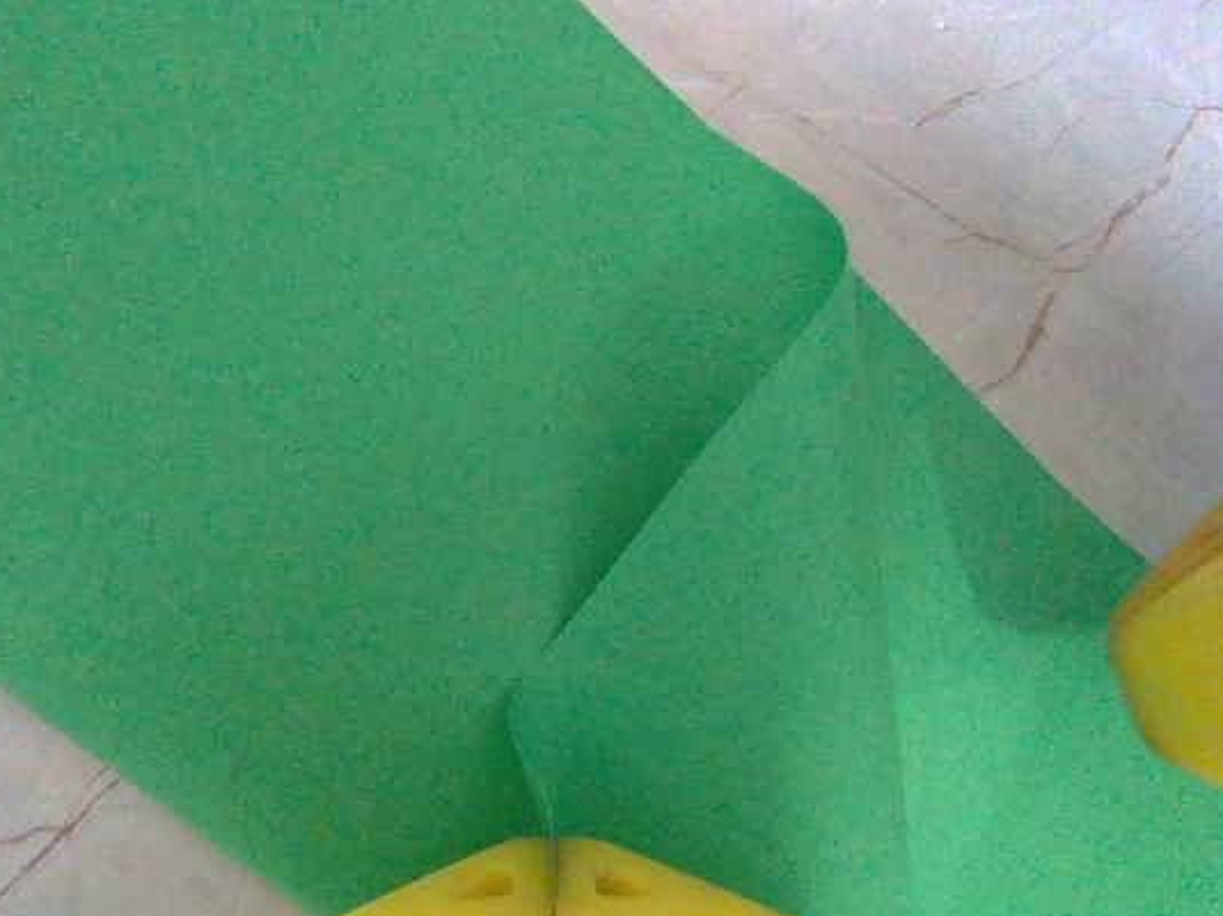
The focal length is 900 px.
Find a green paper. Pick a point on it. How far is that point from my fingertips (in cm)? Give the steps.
Where the fingertips would meet: at (553, 890), depth ~ 9.3 cm
Green paper: at (280, 342), depth ~ 9.2 cm
Ahead = object depth - fingertip depth = 9.2 - 9.3 = -0.1 cm
Right of the fingertips ~ -2.8 cm
Down from the fingertips ~ -5.6 cm
Distance = sqrt(ahead**2 + right**2 + down**2) = sqrt((-0.1)**2 + (-2.8)**2 + (-5.6)**2) = 6.3 cm
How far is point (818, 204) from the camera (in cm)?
10.9
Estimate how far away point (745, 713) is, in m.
0.101
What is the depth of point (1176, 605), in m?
0.085
